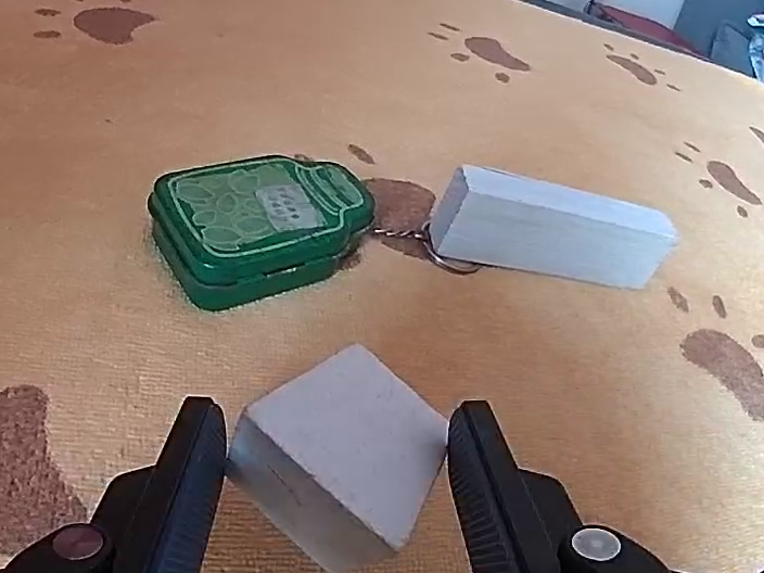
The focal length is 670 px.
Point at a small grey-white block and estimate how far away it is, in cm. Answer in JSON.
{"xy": [340, 454], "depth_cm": 11.0}
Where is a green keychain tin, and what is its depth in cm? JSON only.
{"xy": [250, 228], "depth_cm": 18.5}
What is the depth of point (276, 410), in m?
0.112
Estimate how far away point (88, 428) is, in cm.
14.5
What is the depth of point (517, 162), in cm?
29.0
